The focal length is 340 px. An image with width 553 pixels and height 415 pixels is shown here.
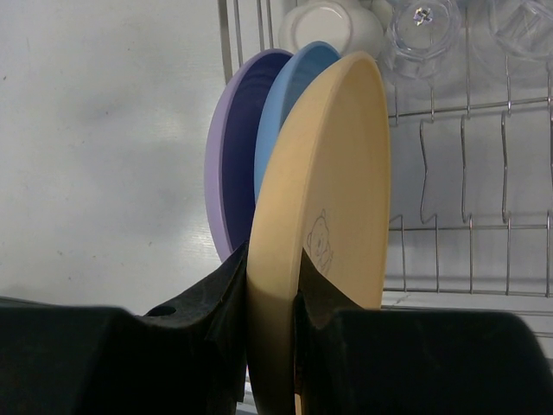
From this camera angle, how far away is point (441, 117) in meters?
0.326

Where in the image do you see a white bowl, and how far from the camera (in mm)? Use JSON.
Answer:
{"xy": [331, 27], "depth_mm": 283}

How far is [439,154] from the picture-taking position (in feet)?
1.086

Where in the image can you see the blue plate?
[289, 96]

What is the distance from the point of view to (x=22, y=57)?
472mm

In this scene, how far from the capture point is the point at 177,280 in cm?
44.3

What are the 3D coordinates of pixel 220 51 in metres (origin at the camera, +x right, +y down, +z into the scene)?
(-0.071, -0.175, 0.384)

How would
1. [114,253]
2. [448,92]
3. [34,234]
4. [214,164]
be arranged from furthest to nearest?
[34,234]
[114,253]
[448,92]
[214,164]

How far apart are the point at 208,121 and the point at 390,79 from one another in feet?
0.675

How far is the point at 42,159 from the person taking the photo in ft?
1.591

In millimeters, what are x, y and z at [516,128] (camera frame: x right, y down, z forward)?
(214, -71, 309)

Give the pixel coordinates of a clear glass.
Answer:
[423,21]

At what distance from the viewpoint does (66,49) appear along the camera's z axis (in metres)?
0.447

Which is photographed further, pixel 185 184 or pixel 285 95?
pixel 185 184

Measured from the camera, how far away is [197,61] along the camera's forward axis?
39.4cm

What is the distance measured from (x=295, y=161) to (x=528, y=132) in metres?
0.305

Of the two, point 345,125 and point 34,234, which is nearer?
point 345,125

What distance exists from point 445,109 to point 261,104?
0.206m

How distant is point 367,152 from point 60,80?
449mm

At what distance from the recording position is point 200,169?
411 millimetres

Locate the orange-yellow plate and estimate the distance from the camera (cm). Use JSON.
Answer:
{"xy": [332, 200], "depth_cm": 19.0}
